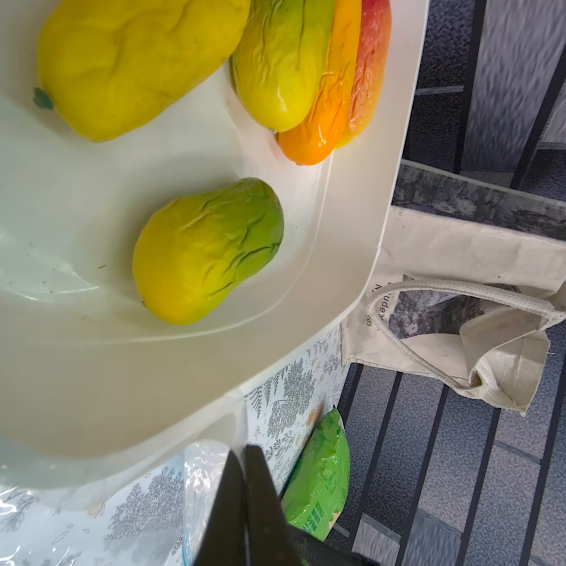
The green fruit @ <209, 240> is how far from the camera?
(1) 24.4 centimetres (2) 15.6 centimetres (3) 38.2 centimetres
2
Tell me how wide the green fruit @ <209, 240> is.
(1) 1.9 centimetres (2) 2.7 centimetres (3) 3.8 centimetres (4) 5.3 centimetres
4
